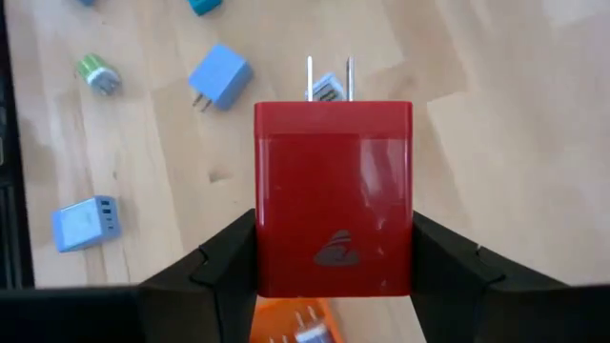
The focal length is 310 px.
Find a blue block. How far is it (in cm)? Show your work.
Position in the image: (221, 76)
Edges: (205, 97), (239, 55)
Size in pixels = √((239 − 205)² + (97 − 55)²) = 54 px
Real size ≈ 5.5 cm
Distance = focal length × real size ÷ size in pixels = 310 × 5.5 ÷ 54 = 31.6 cm
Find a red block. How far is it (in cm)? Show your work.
Position in the image: (334, 146)
Edges: (332, 102), (334, 297)
Size in pixels = √((334 − 332)² + (297 − 102)²) = 195 px
Real size ≈ 5.4 cm
Distance = focal length × real size ÷ size in pixels = 310 × 5.4 ÷ 195 = 8.6 cm
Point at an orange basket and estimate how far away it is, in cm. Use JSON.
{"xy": [274, 323], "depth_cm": 28.9}
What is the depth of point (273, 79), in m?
0.337
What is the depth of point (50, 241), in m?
0.352
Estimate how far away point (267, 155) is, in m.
0.085
